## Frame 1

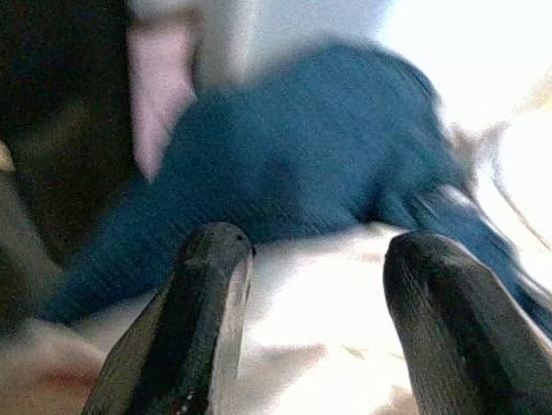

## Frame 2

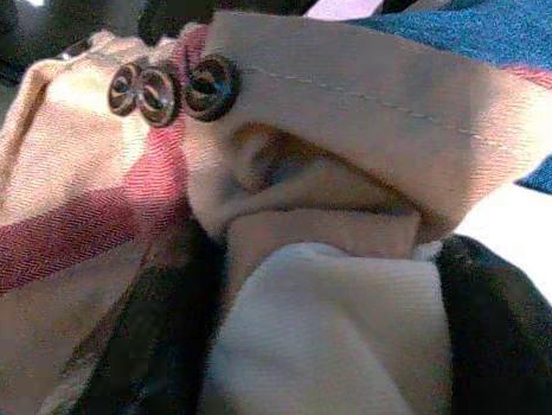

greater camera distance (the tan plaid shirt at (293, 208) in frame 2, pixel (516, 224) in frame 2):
Pixel (516, 224) in frame 2.
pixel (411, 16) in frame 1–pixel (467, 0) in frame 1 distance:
1.1 inches.
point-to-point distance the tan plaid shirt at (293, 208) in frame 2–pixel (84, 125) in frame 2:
1.8 inches.
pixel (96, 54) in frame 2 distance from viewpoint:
3.8 inches.
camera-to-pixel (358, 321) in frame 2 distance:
2.7 inches.
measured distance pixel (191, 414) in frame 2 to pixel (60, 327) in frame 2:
1.6 inches.
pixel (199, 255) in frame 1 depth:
3.2 inches.
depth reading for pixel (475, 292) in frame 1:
2.8 inches.
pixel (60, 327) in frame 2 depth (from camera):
3.8 inches.
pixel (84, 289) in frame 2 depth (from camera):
3.8 inches.
